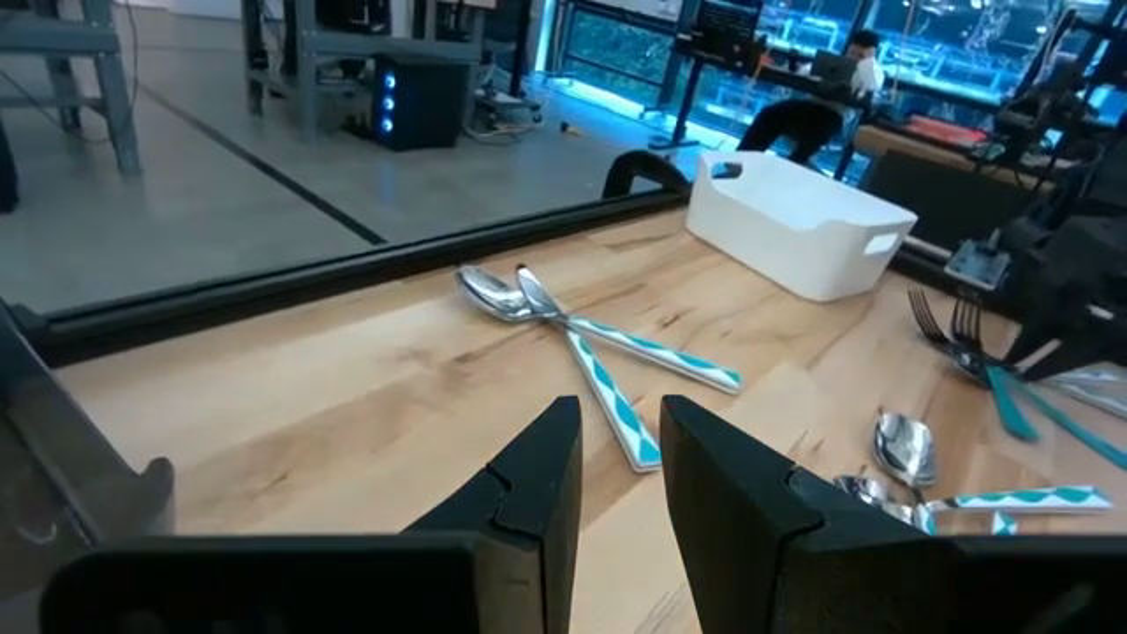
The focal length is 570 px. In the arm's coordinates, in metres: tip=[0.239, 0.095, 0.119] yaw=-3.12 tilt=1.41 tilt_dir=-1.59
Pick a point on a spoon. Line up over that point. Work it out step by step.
Spoon: at (499, 300)
Where the gripper would land: below the image
Gap right in the image ≈ -0.033 m
Gap up in the image ≈ 0.254 m
Image right, in the arm's axes = (cos(yaw), sin(yaw)) = (cos(-3.12), sin(-3.12)) = (-1.000, -0.022)
Image up, in the arm's axes = (-sin(yaw), cos(yaw)) = (0.022, -1.000)
Move = gap right × image right + gap up × image up = -0.033 × (-1.000, -0.022) + 0.254 × (0.022, -1.000) = (0.039, -0.253) m
Goal = tip + move = (0.239, 0.095) + (0.039, -0.253) = (0.278, -0.158) m
Length of the move = √(0.039² + (-0.253)²) = 0.256 m
Lined up before the move (within 0.02 m)? 0.256 ≥ 0.02, so no
